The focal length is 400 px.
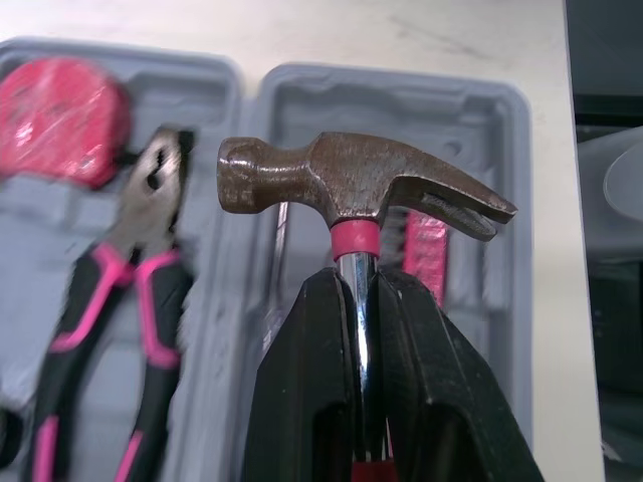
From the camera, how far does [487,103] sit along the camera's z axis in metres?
0.172

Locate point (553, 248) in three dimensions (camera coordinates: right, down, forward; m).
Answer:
(0.101, 0.003, 0.174)

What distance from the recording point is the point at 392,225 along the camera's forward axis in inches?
6.44

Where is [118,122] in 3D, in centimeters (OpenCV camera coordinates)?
(-9.1, -5.3, 17.3)

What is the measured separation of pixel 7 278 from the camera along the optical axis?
0.161 metres

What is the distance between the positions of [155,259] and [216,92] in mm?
79

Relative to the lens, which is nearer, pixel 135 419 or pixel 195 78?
pixel 135 419

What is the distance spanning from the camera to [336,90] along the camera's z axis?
173 millimetres

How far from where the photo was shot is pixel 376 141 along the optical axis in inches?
4.07

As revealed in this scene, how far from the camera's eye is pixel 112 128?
0.557ft

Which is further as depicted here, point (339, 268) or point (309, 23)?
point (309, 23)

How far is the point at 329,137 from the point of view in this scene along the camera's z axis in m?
0.104

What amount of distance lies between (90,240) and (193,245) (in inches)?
1.76

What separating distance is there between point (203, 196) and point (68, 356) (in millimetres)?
80

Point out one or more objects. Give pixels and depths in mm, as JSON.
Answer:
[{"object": "hammer", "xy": [351, 186], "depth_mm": 100}]

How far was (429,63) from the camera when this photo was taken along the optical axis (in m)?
0.194

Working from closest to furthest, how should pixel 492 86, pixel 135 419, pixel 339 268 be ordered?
pixel 339 268, pixel 135 419, pixel 492 86

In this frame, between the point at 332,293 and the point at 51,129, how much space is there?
157 millimetres
